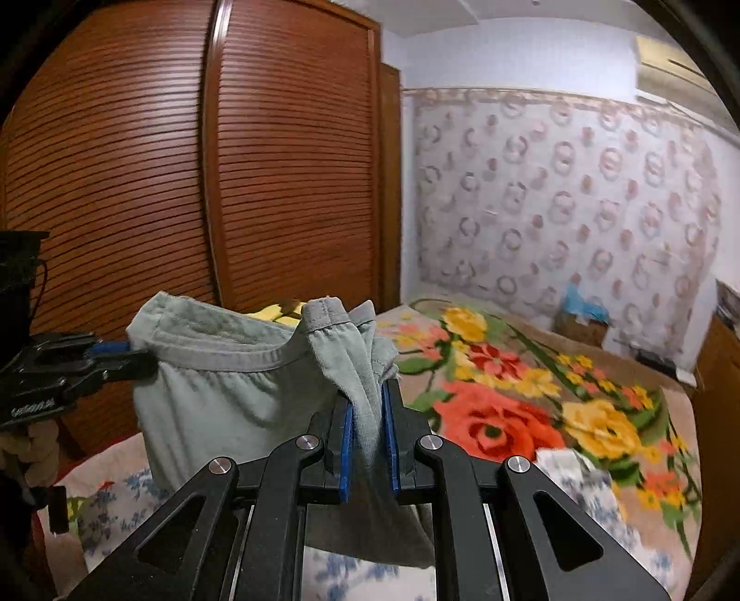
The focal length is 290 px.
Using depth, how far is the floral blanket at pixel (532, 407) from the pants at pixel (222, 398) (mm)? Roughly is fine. around 808 mm
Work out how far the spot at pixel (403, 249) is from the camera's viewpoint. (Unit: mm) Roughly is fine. around 2216 mm
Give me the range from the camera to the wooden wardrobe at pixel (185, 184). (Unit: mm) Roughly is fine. around 604 mm
